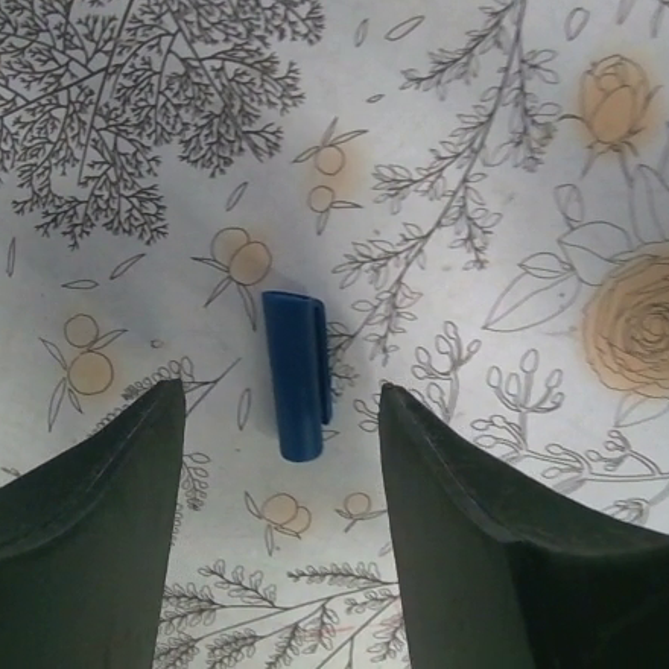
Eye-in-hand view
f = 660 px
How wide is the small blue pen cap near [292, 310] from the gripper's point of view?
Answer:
1.4 cm
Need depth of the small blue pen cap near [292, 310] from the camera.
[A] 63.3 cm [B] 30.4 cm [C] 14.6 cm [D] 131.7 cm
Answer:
C
